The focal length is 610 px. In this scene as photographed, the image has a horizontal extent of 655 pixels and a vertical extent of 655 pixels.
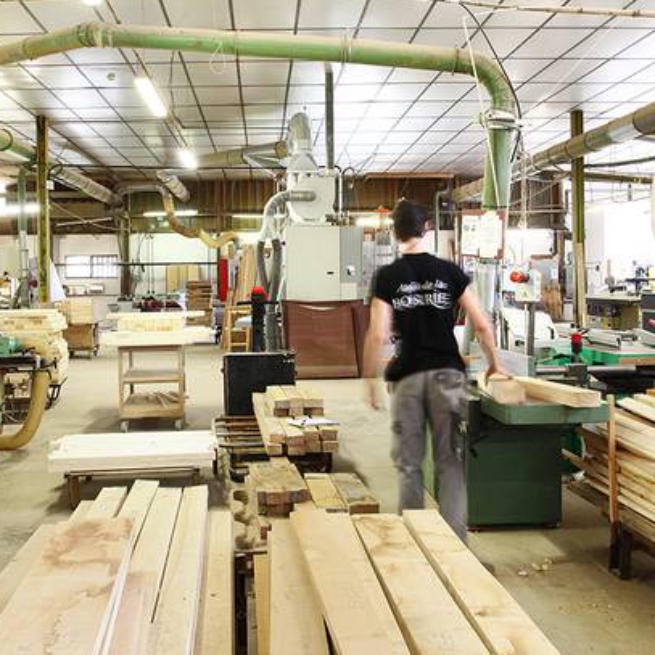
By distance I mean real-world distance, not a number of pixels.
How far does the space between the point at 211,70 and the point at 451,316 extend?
5555 mm

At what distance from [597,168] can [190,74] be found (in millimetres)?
8945

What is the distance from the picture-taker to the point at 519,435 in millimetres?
3602

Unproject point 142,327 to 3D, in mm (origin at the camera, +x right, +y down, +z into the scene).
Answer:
(-1932, -12, 6205)

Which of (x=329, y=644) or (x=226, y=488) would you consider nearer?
(x=329, y=644)

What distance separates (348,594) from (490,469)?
2137 millimetres

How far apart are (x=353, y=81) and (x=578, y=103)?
12.8 feet

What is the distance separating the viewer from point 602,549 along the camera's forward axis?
356cm

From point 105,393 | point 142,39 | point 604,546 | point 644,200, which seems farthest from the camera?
point 644,200

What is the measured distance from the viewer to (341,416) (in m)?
6.25

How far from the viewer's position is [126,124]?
9.78m

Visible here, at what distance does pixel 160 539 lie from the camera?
2.14 m

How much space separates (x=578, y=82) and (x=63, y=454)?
796cm

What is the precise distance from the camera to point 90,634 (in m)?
1.21

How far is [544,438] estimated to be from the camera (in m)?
3.62

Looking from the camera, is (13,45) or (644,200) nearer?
(13,45)

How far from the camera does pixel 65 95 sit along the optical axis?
8.12 m

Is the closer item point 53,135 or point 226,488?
point 226,488

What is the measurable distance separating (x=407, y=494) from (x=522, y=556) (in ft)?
2.85

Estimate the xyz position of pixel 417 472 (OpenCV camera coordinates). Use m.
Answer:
(0.43, 0.69, 3.04)

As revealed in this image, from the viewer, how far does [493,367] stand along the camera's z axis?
10.8 ft

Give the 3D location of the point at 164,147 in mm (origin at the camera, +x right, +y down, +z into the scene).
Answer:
(-3251, -3605, 11664)

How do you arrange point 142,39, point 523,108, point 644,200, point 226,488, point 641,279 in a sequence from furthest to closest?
1. point 644,200
2. point 641,279
3. point 523,108
4. point 142,39
5. point 226,488
